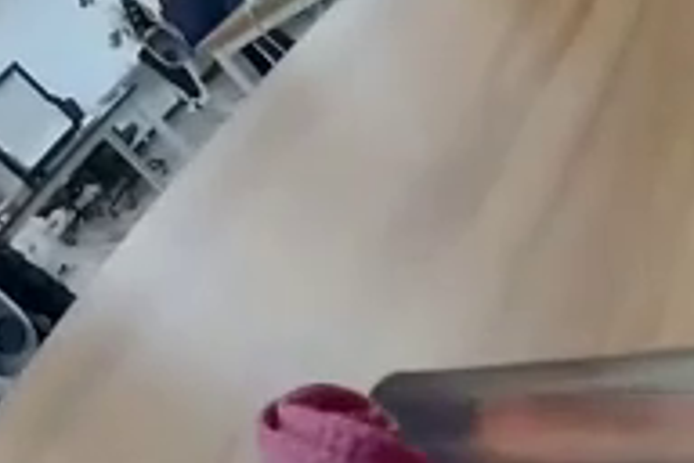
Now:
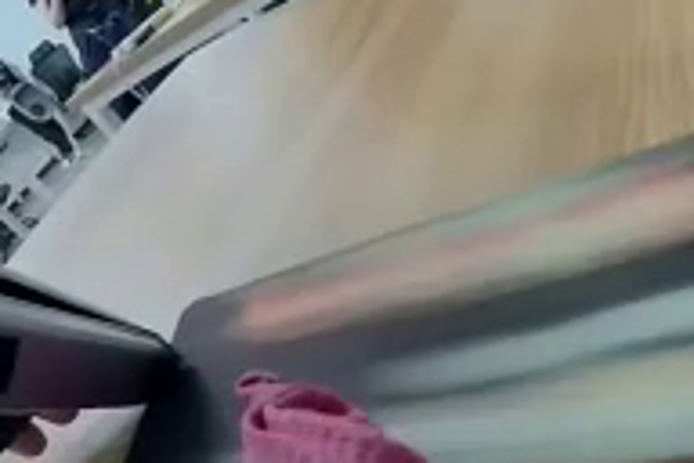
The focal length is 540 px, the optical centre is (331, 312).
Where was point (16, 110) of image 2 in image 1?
[146, 52]
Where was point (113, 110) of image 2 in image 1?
[246, 59]
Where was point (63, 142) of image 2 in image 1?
[191, 87]
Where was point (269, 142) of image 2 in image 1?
[471, 130]
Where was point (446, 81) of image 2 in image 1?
out of view
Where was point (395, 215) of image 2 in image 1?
out of view
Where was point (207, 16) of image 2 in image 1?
out of view
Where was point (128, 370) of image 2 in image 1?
out of view
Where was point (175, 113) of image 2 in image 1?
[327, 72]
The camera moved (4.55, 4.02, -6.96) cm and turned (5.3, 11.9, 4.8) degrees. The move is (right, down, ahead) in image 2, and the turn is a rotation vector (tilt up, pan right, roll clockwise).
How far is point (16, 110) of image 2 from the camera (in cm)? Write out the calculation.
Match in image 1: (146, 52)
Lens distortion: too large to triangulate
Depth ≈ 410.6 cm
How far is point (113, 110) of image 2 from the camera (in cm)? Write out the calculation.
Match in image 1: (246, 59)
Lens distortion: too large to triangulate
Depth ≈ 149.5 cm
